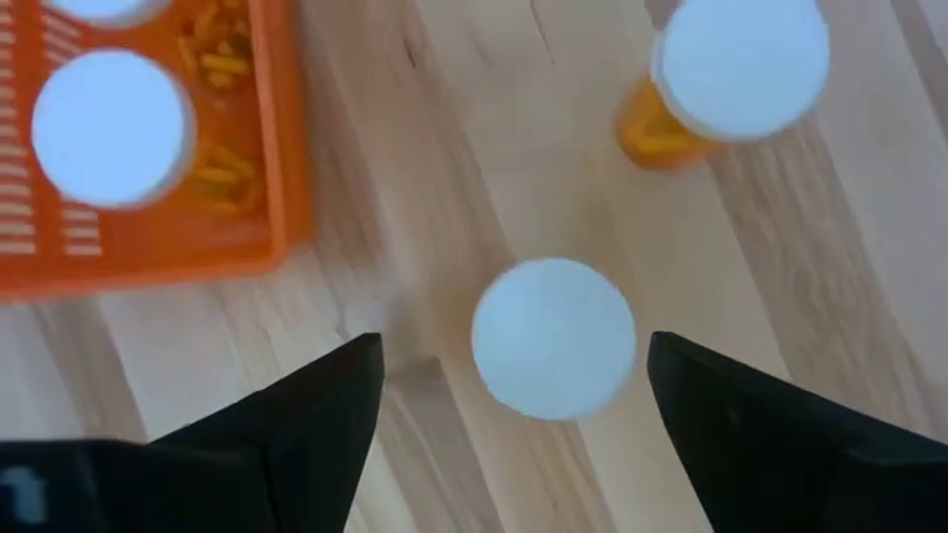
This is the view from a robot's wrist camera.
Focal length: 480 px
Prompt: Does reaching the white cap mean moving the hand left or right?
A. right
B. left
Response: A

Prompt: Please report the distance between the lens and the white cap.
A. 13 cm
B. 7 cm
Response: A

